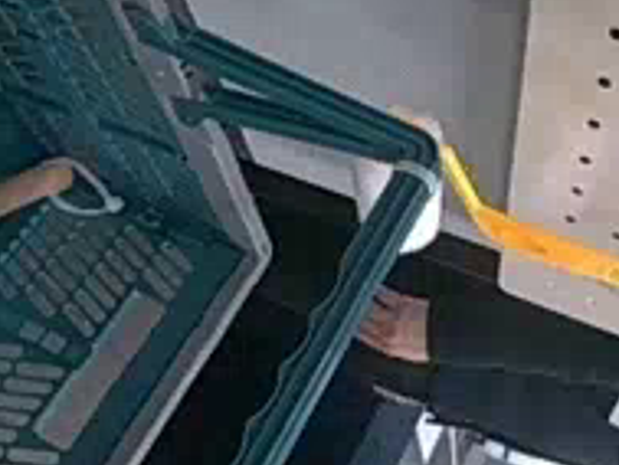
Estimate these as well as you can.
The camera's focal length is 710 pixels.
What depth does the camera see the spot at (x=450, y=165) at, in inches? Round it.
About 12 in.
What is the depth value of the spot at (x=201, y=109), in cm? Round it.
Estimated at 31 cm.
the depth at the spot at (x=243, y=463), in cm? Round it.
20 cm from the camera.
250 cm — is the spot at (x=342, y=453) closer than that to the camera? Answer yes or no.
Yes
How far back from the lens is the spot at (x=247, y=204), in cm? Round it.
It's about 37 cm away.
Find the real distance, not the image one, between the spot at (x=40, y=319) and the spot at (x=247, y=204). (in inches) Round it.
I'd say 5 in.
